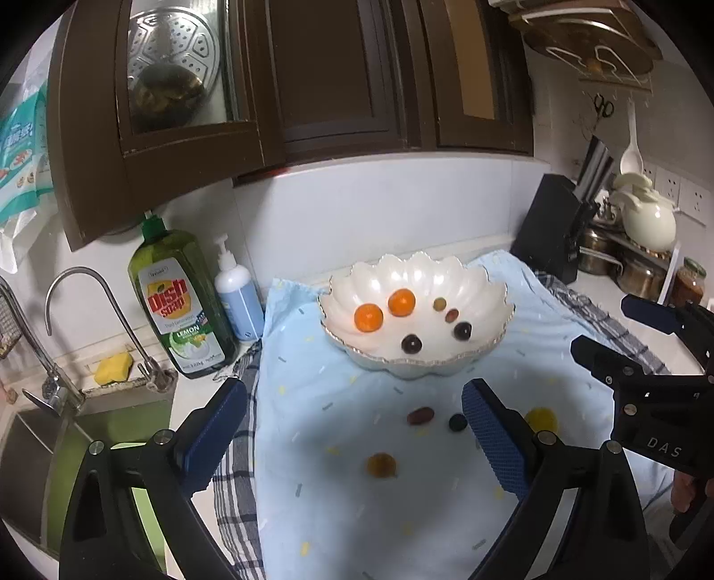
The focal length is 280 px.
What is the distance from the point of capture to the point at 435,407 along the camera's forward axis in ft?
0.97

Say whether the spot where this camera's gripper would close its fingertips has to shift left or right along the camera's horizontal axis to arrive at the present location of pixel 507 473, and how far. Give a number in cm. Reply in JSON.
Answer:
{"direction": "right", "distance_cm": 4.8}

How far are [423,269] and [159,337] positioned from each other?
45.7cm

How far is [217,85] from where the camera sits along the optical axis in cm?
26.3

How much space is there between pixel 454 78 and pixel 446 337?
554 mm

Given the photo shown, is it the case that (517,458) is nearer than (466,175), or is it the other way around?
(517,458)

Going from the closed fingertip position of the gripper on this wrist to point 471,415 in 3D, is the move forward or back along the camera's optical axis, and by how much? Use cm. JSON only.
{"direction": "back", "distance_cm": 3.3}

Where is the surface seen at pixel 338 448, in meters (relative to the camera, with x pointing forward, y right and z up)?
(0.267, -0.016, -0.156)

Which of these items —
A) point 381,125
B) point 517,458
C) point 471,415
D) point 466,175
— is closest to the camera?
point 517,458

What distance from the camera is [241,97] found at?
0.28 meters

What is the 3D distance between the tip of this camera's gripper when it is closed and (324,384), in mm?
232

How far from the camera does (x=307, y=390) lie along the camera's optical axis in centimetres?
34.2

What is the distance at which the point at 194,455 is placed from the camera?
63 mm

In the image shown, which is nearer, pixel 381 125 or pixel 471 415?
pixel 471 415

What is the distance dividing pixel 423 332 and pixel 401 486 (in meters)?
0.24

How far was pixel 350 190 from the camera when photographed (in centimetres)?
43.4

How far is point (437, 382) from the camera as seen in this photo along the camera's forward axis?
1.076ft

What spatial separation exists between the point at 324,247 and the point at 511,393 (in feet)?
1.23

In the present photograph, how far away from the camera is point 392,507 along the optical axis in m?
0.20

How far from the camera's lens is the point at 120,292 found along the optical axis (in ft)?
1.22

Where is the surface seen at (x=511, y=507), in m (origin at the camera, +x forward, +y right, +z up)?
(0.176, 0.152, -0.196)

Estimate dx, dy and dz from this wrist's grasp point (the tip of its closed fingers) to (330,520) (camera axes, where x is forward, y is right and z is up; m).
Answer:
(0.066, -0.022, -0.167)

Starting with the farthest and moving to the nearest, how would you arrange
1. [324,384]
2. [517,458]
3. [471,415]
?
[324,384]
[471,415]
[517,458]

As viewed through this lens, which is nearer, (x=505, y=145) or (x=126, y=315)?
(x=126, y=315)

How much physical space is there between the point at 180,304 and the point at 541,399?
1.595 feet

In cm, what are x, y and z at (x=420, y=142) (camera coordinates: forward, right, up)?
(49.2, 14.1, 33.6)

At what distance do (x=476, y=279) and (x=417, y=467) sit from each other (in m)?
0.32
